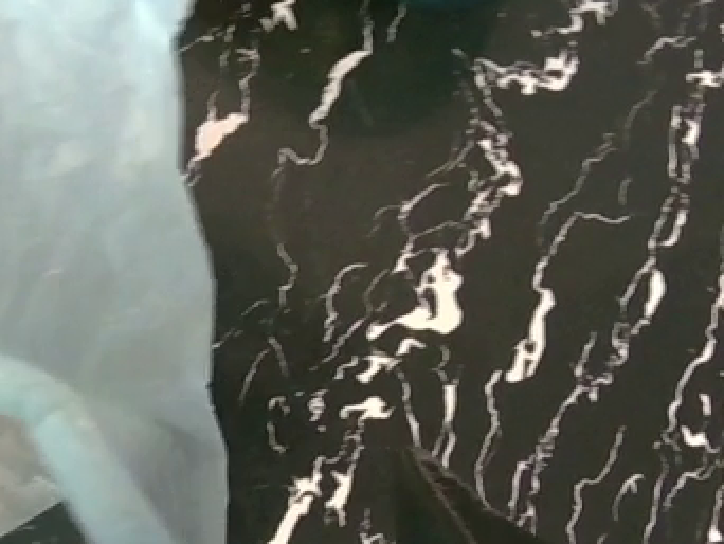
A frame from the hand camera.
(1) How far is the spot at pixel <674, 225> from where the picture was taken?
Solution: 46.5 cm
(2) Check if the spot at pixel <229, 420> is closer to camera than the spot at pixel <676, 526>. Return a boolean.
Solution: true
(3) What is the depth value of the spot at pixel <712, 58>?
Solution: 50.8 cm
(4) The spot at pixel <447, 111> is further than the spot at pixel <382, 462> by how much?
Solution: 6.0 cm
